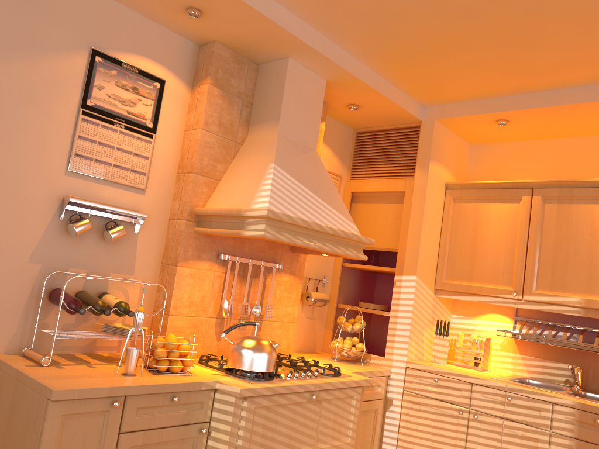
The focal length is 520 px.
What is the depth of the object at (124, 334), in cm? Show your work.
Edges: (101, 332), (148, 333)
Actual span ≈ 22.3 cm
Span in the image = √((148 − 101)² + (333 − 332)²) = 47 px
Distance = focal length × actual span ÷ span in the image = 520 × 22.3 ÷ 47 = 246.7 cm
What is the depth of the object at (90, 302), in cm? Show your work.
Edges: (80, 290), (107, 316)
Actual span ≈ 16.7 cm
Span in the image = √((107 − 80)² + (316 − 290)²) = 37 px
Distance = focal length × actual span ÷ span in the image = 520 × 16.7 ÷ 37 = 234.7 cm
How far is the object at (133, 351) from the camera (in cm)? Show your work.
Edges: (144, 308), (123, 374)
Actual span ≈ 29.3 cm
Span in the image = √((144 − 123)² + (374 − 308)²) = 69 px
Distance = focal length × actual span ÷ span in the image = 520 × 29.3 ÷ 69 = 220.8 cm
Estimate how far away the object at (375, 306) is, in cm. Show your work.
Edges: (358, 304), (388, 309)
Actual span ≈ 22.5 cm
Span in the image = √((388 − 358)² + (309 − 304)²) = 30 px
Distance = focal length × actual span ÷ span in the image = 520 × 22.5 ÷ 30 = 390.0 cm
